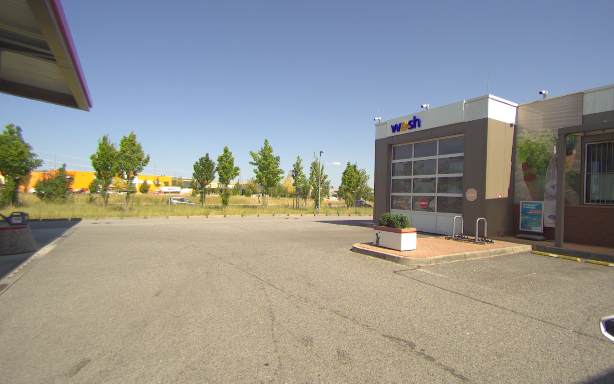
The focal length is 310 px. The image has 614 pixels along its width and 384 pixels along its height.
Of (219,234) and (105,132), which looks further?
(105,132)

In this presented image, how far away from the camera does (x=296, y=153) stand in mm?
34084

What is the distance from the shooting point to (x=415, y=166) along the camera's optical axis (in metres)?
15.8

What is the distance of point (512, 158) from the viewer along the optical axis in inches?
426

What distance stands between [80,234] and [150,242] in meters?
3.17

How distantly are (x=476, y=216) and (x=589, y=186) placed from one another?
3.71 metres

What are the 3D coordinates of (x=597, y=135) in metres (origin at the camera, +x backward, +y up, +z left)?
(-8.99, 1.60, -8.23)

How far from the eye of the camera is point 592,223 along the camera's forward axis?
29.5 ft

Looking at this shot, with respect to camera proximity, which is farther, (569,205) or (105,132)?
(105,132)

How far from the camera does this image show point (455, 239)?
8.86 metres

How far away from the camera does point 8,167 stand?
20528mm

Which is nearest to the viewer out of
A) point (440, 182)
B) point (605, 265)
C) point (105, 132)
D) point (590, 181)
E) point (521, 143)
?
point (605, 265)

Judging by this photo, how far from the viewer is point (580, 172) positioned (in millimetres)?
9258

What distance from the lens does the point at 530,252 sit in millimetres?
7828

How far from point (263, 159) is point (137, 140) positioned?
1115cm

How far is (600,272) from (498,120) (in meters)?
5.69

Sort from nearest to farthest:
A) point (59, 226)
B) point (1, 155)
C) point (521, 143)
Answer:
point (521, 143) → point (59, 226) → point (1, 155)

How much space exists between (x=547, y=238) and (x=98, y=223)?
648 inches

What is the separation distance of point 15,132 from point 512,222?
32.6 metres

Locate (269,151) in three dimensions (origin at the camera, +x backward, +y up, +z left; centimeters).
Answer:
(-3473, 457, 445)

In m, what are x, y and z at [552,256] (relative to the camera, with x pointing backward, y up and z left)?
(-7.62, -1.44, -5.89)

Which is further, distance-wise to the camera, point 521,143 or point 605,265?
point 521,143

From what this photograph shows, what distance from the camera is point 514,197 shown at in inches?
425
